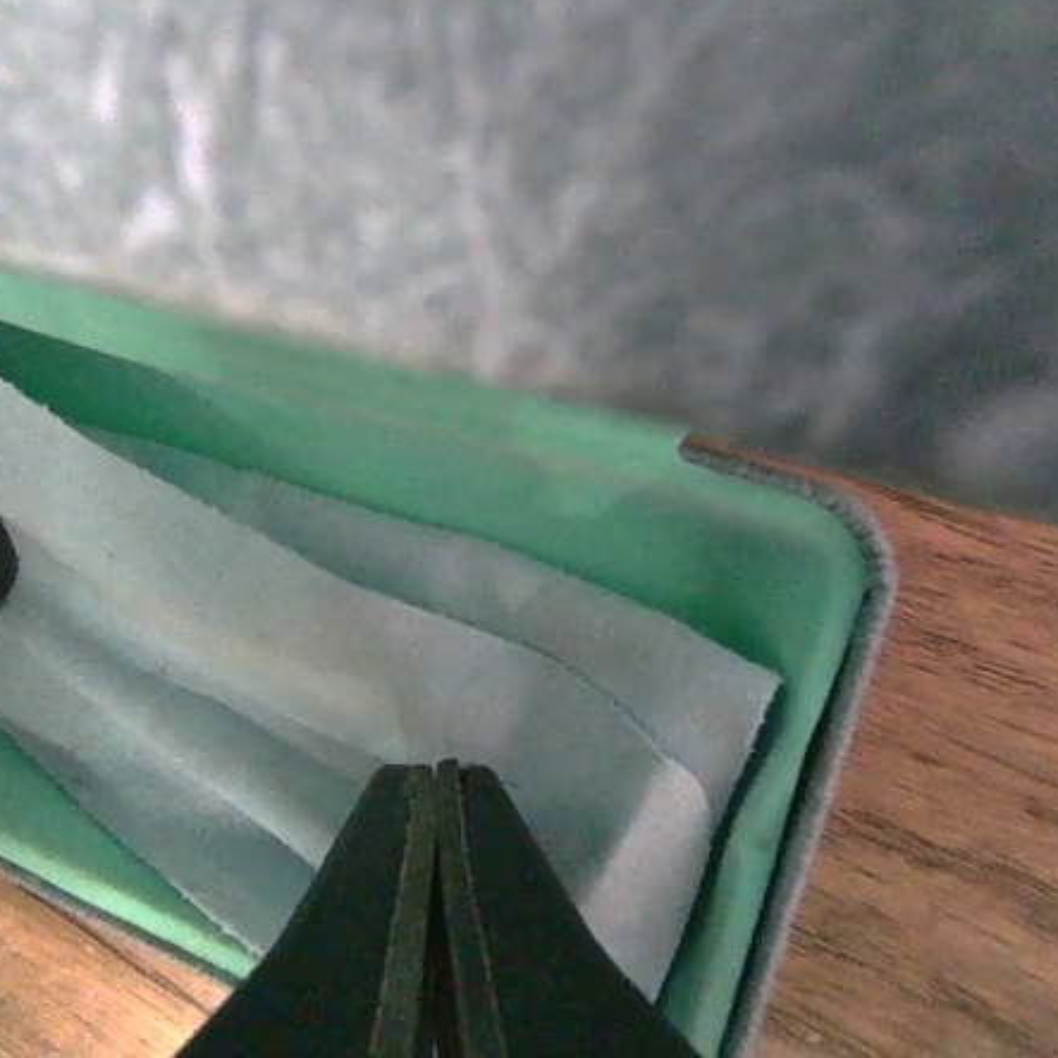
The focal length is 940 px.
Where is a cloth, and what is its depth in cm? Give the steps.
Position in the image: (213, 681)
Endpoints: (109, 828), (257, 478)
Size in pixels = √((257 − 109)² + (828 − 478)²) = 380 px
Actual size ≈ 4.4 cm
Distance from the camera = focal length × actual size ÷ size in pixels = 940 × 4.4 ÷ 380 = 10.9 cm
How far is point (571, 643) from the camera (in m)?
0.095
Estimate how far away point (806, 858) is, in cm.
8.1
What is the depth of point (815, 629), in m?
0.083
